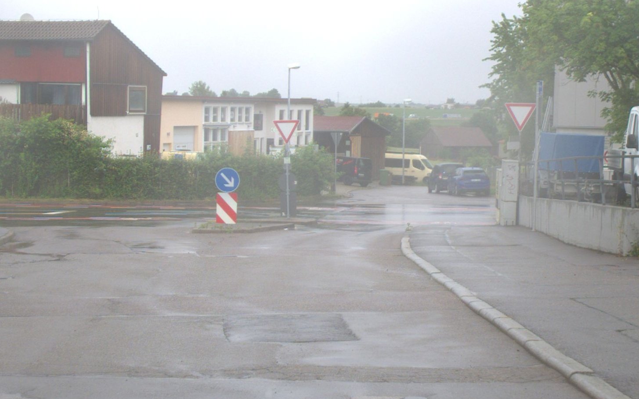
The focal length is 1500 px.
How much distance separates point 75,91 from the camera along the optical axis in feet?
249

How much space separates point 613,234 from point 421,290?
6914mm

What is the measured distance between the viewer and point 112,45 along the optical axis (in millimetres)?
73722

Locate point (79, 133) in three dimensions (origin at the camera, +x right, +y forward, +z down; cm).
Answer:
(-1042, 6523, -283)

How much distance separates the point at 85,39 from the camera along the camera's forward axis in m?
73.1

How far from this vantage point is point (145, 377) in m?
11.4

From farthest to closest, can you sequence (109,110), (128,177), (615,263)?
(109,110), (128,177), (615,263)

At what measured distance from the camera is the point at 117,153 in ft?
213

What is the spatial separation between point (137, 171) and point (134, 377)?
53850 millimetres

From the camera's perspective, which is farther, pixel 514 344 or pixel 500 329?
pixel 500 329

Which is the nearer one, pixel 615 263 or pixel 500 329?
pixel 500 329

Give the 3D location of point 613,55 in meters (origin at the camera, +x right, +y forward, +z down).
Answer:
(7.22, 37.02, -3.52)

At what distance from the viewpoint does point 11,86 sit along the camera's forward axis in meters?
76.6

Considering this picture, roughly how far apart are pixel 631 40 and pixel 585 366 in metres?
26.6

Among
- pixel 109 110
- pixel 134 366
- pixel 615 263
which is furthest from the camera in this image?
pixel 109 110

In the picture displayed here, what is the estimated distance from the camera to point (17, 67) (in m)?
76.2

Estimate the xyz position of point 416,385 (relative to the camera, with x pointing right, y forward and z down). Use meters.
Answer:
(0.72, 11.20, 1.37)

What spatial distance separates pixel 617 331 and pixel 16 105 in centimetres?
6231

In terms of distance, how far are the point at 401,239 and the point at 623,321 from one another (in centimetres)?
1791

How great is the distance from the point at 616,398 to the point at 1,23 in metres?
69.5

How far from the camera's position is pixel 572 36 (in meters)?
38.6

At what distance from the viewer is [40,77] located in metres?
75.8

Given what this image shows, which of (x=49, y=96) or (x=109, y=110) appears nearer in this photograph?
(x=109, y=110)
